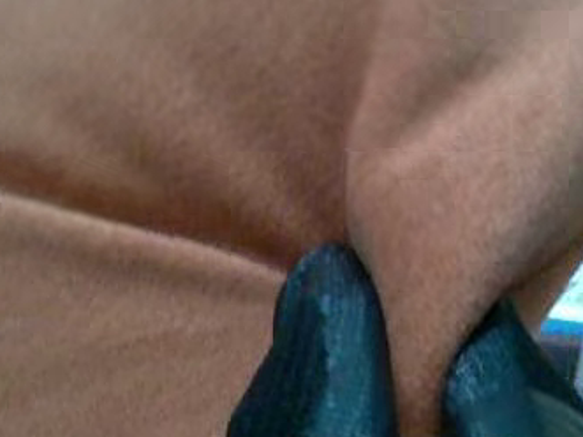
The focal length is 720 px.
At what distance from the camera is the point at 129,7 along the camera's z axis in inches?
4.36

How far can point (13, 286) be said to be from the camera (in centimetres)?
11.2

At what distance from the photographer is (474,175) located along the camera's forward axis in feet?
0.247

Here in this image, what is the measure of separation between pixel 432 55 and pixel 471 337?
4.0 cm

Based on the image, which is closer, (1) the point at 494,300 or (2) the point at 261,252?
(1) the point at 494,300

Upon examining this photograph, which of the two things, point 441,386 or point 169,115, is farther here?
point 169,115

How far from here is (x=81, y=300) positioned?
110mm

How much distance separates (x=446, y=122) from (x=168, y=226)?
0.048 metres

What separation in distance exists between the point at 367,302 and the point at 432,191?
1.5 centimetres

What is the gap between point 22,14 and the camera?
0.396 feet

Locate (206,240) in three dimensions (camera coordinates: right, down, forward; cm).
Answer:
(-1.3, 0.3, 11.0)

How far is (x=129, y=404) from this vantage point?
0.102 m

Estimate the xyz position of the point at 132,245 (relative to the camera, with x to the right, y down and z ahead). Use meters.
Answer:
(-0.024, 0.004, 0.111)

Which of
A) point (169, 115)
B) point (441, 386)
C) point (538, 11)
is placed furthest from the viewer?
point (169, 115)

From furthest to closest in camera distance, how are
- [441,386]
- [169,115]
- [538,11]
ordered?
[169,115]
[538,11]
[441,386]

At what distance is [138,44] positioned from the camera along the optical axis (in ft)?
0.361

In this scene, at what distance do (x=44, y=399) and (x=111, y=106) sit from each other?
4.4 centimetres

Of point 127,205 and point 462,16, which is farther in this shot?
point 127,205

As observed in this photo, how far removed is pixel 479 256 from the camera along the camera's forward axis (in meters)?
0.069

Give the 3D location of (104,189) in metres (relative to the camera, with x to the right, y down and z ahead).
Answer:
(-0.029, -0.004, 0.114)

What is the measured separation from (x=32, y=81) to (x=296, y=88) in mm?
46

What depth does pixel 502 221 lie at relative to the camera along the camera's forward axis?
0.071 m
